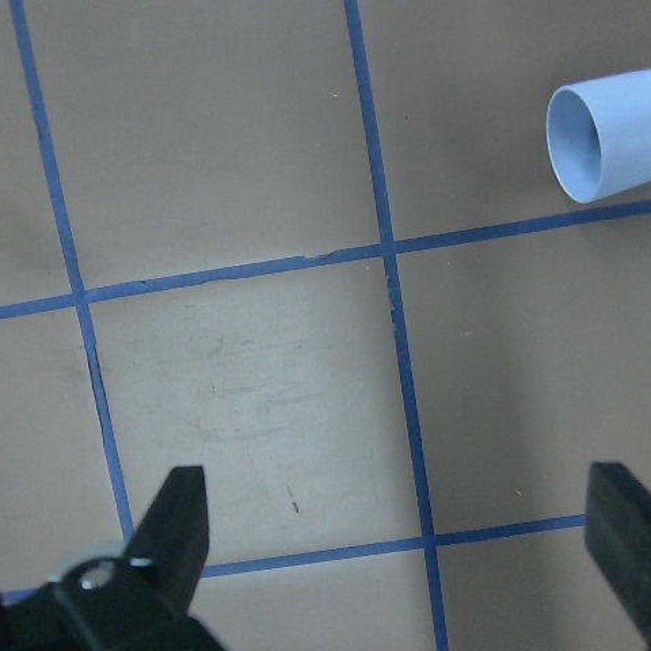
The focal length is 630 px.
The sideways and vertical offset from the gripper's axis to the cup is 153 mm right and 108 mm up.
The camera depth at the cup is 393 mm.
